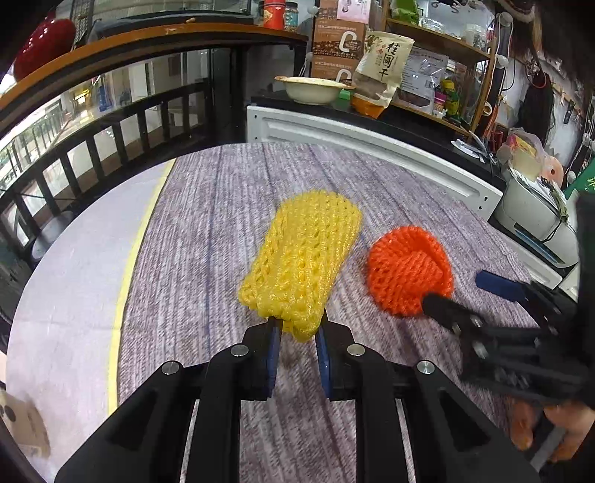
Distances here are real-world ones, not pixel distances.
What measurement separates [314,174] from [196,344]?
10.82 inches

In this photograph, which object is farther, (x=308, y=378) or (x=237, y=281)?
(x=237, y=281)

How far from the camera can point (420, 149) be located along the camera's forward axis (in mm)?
471

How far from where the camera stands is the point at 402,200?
0.999 feet

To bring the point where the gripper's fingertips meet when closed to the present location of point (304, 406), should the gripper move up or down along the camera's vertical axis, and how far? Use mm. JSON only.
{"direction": "down", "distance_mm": 73}

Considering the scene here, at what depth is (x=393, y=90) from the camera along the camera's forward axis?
1.431 feet

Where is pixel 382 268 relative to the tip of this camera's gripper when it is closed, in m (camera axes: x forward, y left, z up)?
(0.052, -0.071, 0.019)

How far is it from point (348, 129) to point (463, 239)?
40.3 centimetres

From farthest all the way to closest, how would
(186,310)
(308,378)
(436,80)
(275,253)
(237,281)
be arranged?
(436,80)
(237,281)
(186,310)
(308,378)
(275,253)

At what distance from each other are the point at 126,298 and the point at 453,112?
3.137 feet

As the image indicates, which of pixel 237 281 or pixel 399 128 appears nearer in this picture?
pixel 237 281

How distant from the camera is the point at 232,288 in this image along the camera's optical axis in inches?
7.46

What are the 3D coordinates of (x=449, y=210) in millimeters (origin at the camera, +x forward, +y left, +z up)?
(305, -242, 63)

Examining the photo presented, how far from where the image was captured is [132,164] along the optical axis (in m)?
0.823

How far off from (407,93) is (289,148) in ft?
1.672

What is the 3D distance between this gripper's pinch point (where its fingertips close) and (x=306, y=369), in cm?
5.5

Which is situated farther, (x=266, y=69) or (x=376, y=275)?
(x=266, y=69)

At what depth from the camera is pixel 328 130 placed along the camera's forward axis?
0.549 meters

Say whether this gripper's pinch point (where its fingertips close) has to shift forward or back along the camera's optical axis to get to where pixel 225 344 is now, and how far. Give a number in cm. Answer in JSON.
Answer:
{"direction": "forward", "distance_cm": 2.5}

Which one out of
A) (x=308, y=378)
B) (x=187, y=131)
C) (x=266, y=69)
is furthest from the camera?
(x=187, y=131)

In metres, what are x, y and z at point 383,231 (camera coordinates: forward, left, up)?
(0.254, -0.100, 0.021)

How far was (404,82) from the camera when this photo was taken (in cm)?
52.7

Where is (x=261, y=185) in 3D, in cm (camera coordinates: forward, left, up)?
(29.6, 4.9, 8.5)

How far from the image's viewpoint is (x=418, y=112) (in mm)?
535

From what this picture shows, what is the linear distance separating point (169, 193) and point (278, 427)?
11.91 inches

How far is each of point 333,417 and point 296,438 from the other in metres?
0.030

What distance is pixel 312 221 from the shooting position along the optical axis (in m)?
0.123
